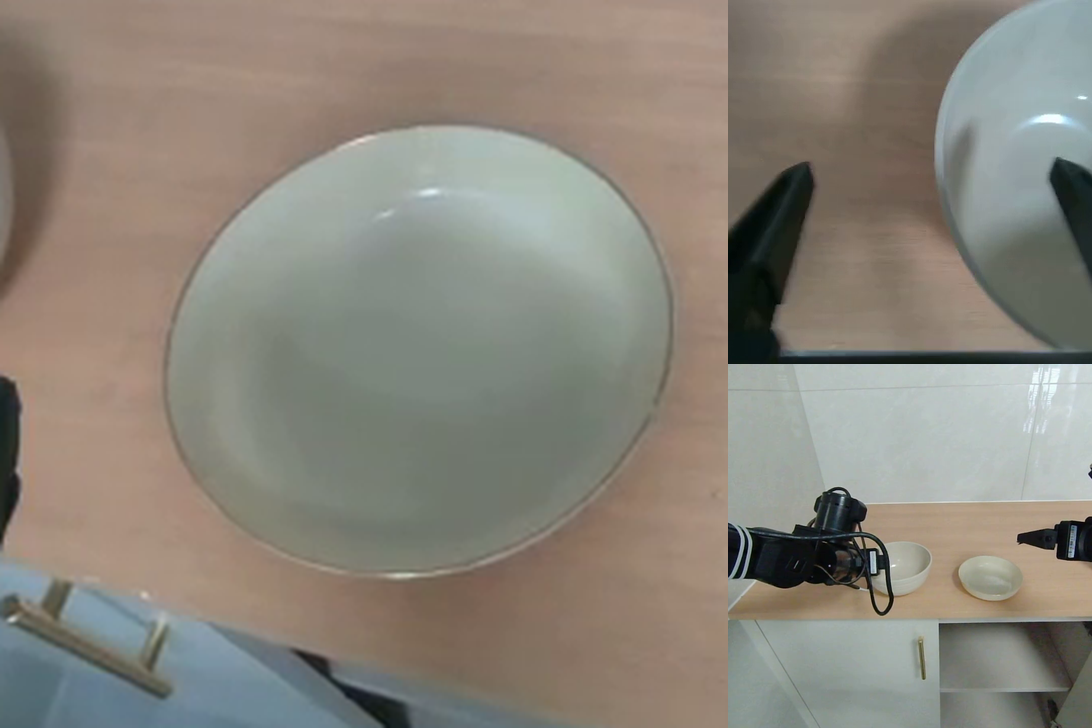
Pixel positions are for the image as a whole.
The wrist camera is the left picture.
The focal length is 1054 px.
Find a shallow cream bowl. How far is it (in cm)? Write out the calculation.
Position in the image: (420, 336)
Edge pixels: (168, 352), (671, 352)
Apparent size = 671 - 168 = 503 px
Real size ~ 14.3 cm
Distance from the camera = focal length * real size / apparent size = 1054 * 14.3 / 503 = 30.0 cm
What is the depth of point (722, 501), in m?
0.26
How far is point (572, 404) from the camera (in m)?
0.28
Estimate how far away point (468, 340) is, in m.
0.30
